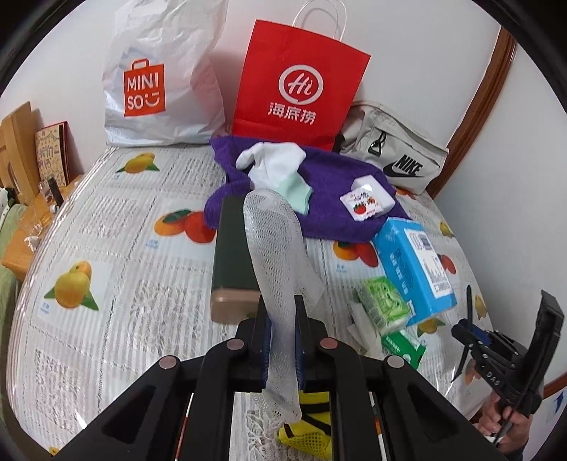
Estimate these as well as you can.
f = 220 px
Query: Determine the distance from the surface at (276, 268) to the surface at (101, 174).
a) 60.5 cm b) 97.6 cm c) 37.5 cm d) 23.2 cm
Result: c
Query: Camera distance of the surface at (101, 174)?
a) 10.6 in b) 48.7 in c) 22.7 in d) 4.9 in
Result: a
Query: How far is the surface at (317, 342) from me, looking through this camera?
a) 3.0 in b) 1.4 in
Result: a
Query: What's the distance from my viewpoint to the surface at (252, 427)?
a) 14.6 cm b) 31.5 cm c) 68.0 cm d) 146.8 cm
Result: a
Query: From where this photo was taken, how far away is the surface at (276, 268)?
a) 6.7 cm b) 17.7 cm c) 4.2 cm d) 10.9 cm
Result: d
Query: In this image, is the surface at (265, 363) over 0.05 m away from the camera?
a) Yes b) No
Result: a
